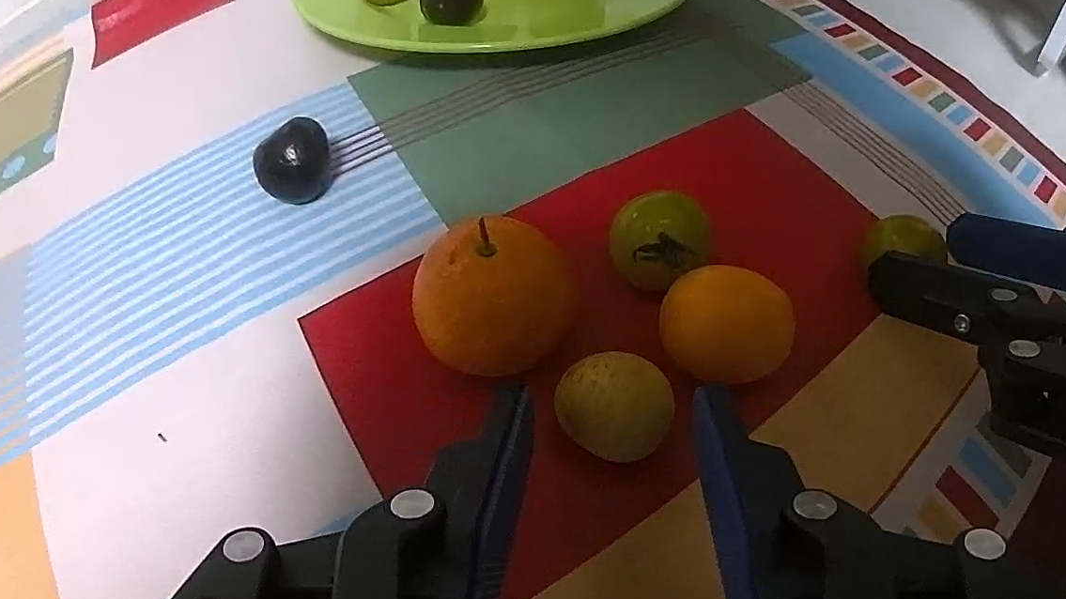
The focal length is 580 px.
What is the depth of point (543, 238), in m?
0.141
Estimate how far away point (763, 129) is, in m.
0.228
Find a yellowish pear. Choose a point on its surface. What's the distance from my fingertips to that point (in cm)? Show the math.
Where the fingertips would meet: pixel (611, 400), depth ≈ 13.1 cm
Yellowish pear: pixel (612, 407), depth ≈ 12.4 cm
Ahead = object depth − fingertip depth = 12.4 − 13.1 = -0.7 cm
Right of the fingertips ≈ 0.0 cm
Down from the fingertips ≈ 0.0 cm
Total distance = √(ahead² + right² + down²) = √((-0.7)² + 0.0² + 0.0²) = 0.7 cm
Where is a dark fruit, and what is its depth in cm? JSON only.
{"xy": [293, 175], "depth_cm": 16.6}
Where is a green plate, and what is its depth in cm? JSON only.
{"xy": [620, 8], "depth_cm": 25.8}
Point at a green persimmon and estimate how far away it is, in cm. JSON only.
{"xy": [659, 240], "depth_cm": 15.4}
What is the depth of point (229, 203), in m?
0.175
